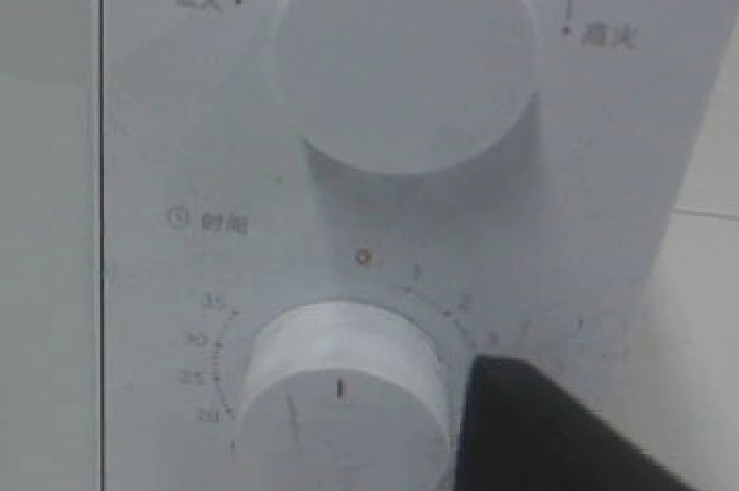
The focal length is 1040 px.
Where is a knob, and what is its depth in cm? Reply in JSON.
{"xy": [406, 28], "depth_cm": 14.3}
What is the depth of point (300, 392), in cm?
17.7
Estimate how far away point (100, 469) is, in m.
0.22
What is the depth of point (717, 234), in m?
0.46
